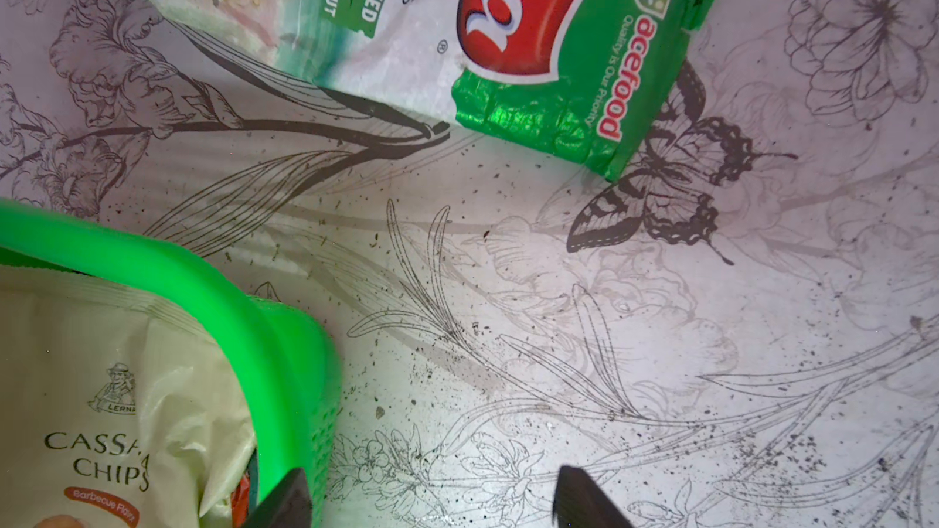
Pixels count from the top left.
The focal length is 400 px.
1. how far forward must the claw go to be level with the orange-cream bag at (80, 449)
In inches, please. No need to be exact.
3 in
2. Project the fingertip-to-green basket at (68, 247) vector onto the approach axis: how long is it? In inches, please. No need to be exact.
2 in
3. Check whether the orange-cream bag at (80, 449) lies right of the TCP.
nope
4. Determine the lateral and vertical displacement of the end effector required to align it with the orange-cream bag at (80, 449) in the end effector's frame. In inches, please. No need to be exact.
8 in left and 4 in down
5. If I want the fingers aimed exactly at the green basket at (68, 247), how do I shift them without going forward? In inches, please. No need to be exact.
5 in left and 1 in up
